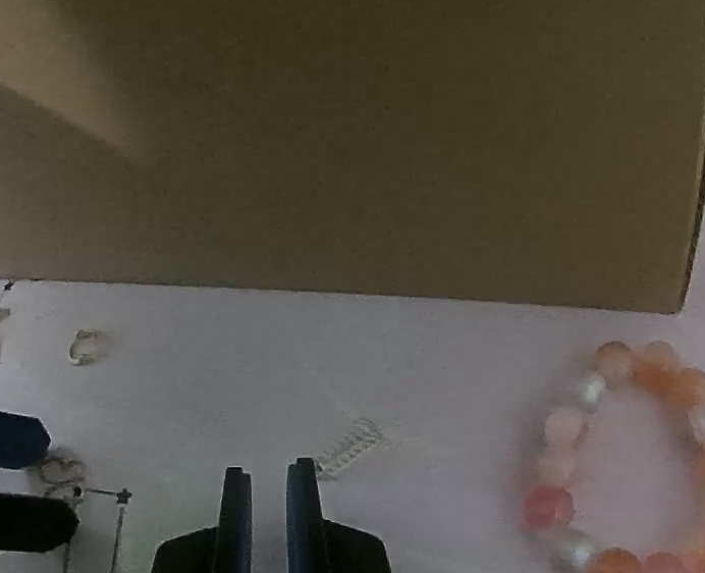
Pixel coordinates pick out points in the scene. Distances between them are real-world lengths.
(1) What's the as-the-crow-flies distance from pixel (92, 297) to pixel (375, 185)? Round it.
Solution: about 5 inches
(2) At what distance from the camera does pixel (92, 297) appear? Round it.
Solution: about 8 inches
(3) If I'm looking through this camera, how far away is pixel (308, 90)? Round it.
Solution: about 5 inches
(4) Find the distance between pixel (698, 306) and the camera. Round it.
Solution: about 6 inches
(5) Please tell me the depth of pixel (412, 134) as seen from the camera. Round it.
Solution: about 5 inches
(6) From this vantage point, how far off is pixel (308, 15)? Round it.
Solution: about 4 inches
